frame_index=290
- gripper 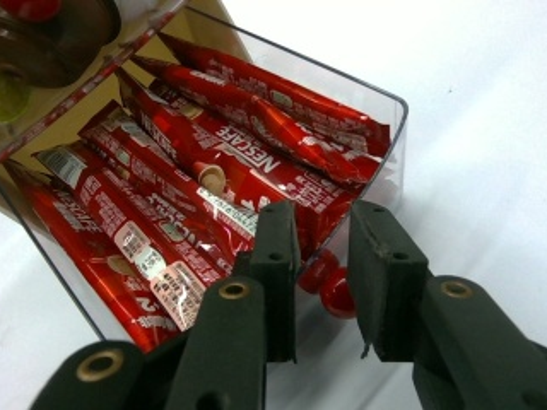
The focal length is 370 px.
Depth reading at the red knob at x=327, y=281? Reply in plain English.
The distance between the camera and the red knob at x=327, y=281 comes out to 10.8 cm.
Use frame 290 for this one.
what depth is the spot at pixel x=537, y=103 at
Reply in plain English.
The z-distance from the camera to the spot at pixel x=537, y=103 is 17.1 cm.
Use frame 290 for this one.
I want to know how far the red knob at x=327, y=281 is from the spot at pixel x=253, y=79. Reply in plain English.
A string stretched from the red knob at x=327, y=281 to the spot at pixel x=253, y=79 would measure 10.0 cm.
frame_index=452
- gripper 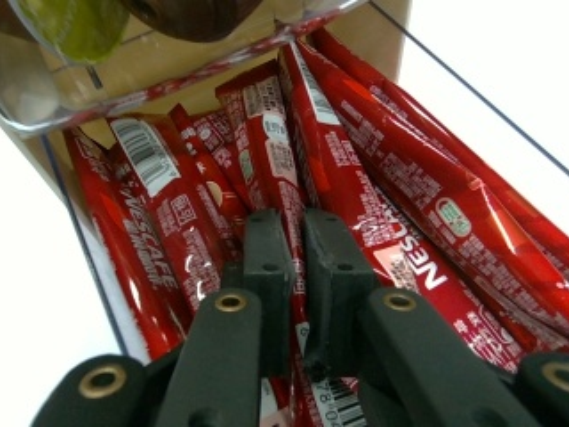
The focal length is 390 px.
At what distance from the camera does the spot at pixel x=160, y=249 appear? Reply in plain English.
The spot at pixel x=160, y=249 is at a depth of 9.4 cm.
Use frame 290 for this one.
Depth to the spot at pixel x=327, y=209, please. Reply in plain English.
The distance from the camera to the spot at pixel x=327, y=209 is 12.2 cm.
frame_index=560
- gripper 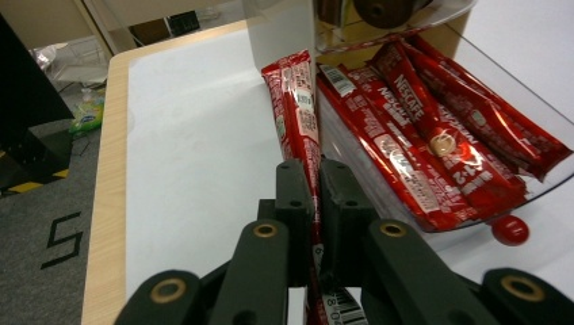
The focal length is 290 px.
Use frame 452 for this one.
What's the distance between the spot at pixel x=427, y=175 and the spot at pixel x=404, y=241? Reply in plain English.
The vector from the spot at pixel x=427, y=175 to the spot at pixel x=404, y=241 has a length of 1.7 cm.
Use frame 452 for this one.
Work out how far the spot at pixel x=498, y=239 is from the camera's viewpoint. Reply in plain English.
Measured from the camera, the spot at pixel x=498, y=239 is 8.7 cm away.
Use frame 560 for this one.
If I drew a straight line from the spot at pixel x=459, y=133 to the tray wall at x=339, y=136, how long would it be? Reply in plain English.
The vector from the spot at pixel x=459, y=133 to the tray wall at x=339, y=136 has a length of 7.5 cm.
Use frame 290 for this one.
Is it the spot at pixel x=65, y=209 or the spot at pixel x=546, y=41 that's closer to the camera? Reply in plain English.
In the depth comparison of the spot at pixel x=65, y=209 and the spot at pixel x=546, y=41, the closer one is the spot at pixel x=65, y=209.
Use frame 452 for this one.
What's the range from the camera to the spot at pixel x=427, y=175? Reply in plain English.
The photo places the spot at pixel x=427, y=175 at a depth of 9.6 cm.
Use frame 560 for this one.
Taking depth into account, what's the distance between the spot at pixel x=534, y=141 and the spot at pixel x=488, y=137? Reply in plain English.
Between the spot at pixel x=534, y=141 and the spot at pixel x=488, y=137, the distance is 2.6 cm.
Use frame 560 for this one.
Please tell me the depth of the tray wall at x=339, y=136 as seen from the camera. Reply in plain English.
The photo places the tray wall at x=339, y=136 at a depth of 19.6 cm.
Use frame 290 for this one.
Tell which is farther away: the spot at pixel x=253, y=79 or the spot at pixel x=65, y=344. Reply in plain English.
Of the two, the spot at pixel x=253, y=79 and the spot at pixel x=65, y=344, the farther is the spot at pixel x=65, y=344.
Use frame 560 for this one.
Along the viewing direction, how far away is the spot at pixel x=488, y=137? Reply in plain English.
The range from the camera to the spot at pixel x=488, y=137 is 19.0 cm.
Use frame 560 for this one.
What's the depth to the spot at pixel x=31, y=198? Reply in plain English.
The camera is separated from the spot at pixel x=31, y=198 by 112.7 cm.
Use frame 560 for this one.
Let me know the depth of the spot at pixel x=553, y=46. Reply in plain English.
The spot at pixel x=553, y=46 appears at a camera distance of 34.2 cm.
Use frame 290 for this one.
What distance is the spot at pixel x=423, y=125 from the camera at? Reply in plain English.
Seen from the camera, the spot at pixel x=423, y=125 lies at a depth of 19.5 cm.
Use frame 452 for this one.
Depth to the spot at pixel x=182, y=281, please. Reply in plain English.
From where the picture was taken, the spot at pixel x=182, y=281 is about 8.9 cm away.
